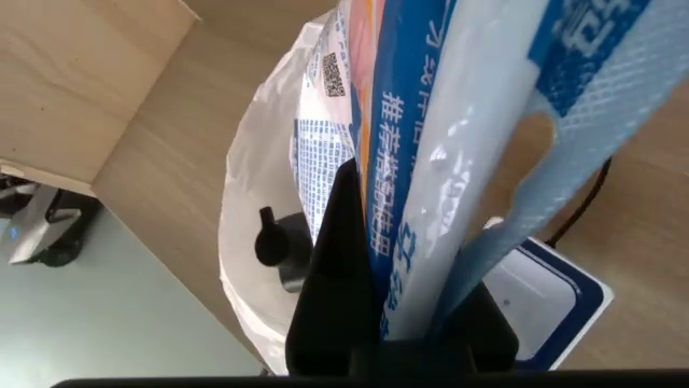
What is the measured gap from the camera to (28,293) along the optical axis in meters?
1.615

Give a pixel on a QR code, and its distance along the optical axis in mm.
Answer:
[331, 73], 126 mm

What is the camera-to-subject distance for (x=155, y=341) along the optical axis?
130.4 cm

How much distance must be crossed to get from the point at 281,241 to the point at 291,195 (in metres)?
0.133

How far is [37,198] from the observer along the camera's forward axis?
1452 mm

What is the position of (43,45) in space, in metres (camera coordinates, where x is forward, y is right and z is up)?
(0.438, -0.375, 0.184)

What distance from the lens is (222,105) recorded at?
19.67 inches

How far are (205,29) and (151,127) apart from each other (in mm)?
181

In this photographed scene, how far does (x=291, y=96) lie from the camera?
37.7cm

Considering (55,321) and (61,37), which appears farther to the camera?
(55,321)

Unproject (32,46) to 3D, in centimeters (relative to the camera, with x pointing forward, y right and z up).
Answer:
(43.1, -38.2, 18.0)

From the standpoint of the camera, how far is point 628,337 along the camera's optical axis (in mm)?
266

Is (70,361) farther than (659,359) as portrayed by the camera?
Yes

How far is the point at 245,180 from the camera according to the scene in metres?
0.375

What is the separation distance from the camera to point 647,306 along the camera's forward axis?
26.7 cm

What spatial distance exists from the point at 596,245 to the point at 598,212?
0.028m

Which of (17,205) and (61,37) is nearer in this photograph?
(61,37)

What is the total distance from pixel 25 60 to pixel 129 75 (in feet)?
0.397
